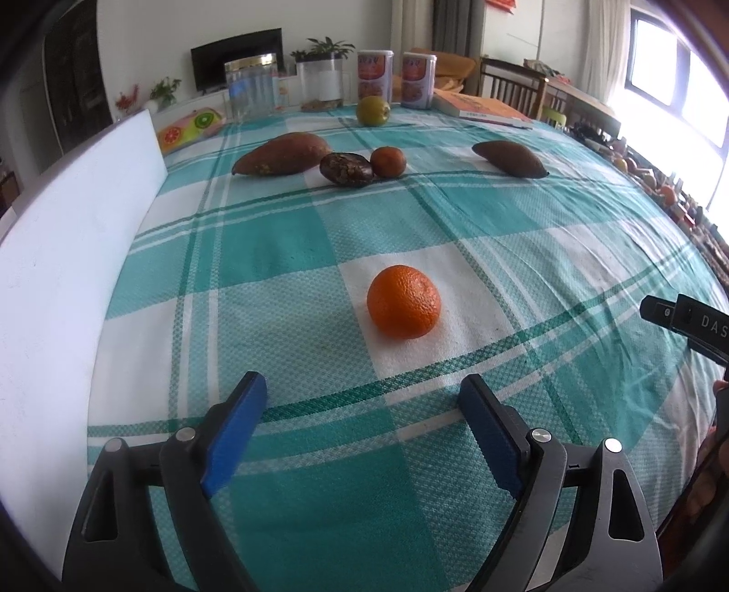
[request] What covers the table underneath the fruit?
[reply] A checked cloth
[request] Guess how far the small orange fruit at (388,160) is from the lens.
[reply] 21.8 cm
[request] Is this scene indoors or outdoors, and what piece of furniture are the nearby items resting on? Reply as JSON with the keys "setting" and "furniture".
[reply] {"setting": "indoors", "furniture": "table"}
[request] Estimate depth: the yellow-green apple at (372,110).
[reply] 31.9 cm
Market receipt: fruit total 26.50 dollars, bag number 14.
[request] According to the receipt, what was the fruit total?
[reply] The fruit total was 26.50 dollars.
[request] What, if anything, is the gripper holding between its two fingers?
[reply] The gripper is not holding anything.
